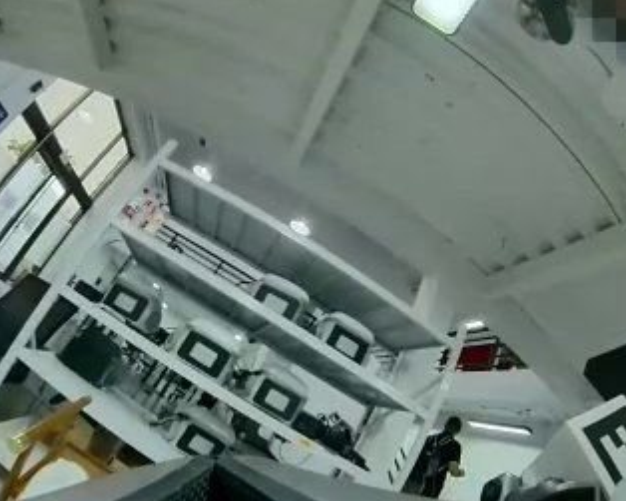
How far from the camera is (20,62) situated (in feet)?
6.828

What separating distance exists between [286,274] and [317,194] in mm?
776

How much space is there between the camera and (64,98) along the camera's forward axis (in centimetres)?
373.7

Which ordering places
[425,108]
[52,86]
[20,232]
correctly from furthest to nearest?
[20,232] → [52,86] → [425,108]

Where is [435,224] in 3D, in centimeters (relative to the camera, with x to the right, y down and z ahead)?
(100.3, -22.4, 259.2)

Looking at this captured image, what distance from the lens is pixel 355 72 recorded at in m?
1.851

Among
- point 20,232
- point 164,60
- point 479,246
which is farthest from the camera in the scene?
point 20,232

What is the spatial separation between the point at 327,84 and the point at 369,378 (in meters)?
1.599

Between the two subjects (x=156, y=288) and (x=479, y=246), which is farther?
(x=479, y=246)

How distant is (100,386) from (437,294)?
237.7 centimetres

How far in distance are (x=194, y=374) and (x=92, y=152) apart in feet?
20.527

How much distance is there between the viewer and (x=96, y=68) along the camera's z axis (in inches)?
83.53

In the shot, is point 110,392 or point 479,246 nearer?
point 110,392

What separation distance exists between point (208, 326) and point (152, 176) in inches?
33.10

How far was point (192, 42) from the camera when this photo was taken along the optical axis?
1.948 metres

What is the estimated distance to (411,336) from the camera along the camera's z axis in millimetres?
1866

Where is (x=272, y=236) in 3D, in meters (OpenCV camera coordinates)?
(-0.221, -0.080, 1.697)

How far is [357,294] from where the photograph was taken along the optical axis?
5.861ft

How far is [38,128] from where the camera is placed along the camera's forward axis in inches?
135.42

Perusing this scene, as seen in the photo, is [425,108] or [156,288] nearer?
[156,288]

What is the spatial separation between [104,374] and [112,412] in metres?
0.235

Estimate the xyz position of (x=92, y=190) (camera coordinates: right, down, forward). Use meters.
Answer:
(-4.822, -1.595, 5.689)

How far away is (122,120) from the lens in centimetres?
567.8
